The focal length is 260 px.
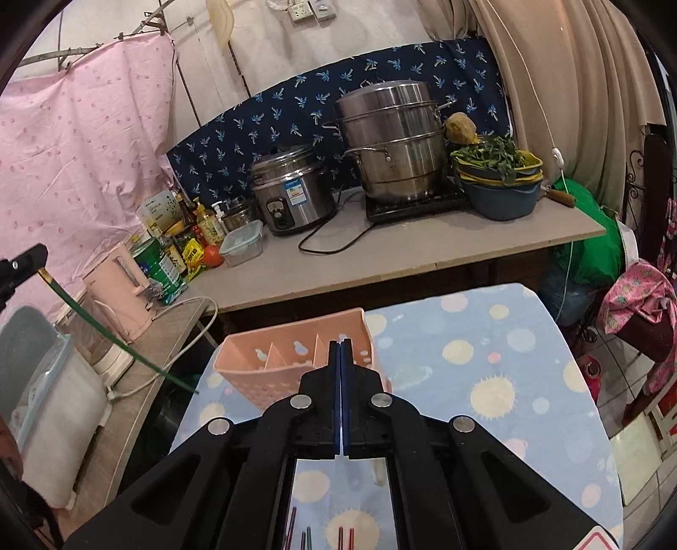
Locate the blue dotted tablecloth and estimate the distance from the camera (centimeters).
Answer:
[487, 381], 29.5 centimeters

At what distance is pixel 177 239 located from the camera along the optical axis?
2.842ft

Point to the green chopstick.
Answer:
(122, 345)

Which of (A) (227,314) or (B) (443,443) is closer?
(B) (443,443)

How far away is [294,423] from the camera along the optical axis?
69mm

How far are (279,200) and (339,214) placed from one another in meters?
0.215

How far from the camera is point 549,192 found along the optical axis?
56.0 cm

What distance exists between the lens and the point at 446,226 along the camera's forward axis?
595 mm

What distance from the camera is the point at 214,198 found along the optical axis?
1088mm

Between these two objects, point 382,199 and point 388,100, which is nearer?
point 388,100

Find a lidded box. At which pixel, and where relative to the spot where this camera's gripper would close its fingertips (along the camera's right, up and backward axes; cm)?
(241, 243), offset (-29.8, 15.8, -61.5)

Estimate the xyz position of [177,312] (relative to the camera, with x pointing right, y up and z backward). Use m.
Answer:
(-0.442, -0.076, -0.611)

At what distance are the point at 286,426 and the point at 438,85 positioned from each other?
3.543 feet

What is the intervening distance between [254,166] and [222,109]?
0.517 metres

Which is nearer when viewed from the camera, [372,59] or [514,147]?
[514,147]

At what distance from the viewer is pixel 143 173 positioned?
0.796m

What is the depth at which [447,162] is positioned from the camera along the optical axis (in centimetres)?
62.8

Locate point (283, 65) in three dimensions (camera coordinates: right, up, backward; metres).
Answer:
(-0.236, 0.902, -0.783)

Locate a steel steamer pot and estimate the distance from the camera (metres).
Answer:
[394, 140], 0.547 metres

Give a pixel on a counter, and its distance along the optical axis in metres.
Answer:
[423, 254], 0.530 metres

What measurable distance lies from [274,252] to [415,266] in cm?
43.7

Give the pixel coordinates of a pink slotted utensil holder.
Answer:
[296,360]

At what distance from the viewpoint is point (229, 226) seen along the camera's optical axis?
0.973 m
